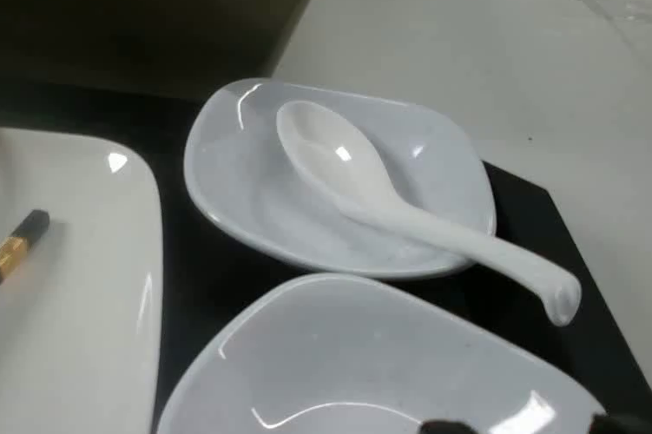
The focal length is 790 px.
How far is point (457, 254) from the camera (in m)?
0.304
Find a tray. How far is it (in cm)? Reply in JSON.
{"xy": [218, 276], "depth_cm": 31.2}
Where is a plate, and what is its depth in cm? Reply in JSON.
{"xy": [342, 363], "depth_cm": 27.8}
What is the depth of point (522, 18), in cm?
55.2
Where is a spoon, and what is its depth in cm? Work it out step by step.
Position in the image: (330, 150)
Endpoints: (276, 119), (570, 321)
Size in pixels = sqrt((570 - 276)^2 + (321 - 119)^2) = 357 px
Real size ≈ 15.1 cm
Distance = focal length * real size / size in pixels = 790 * 15.1 / 357 = 33.4 cm
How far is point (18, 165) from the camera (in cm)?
34.1
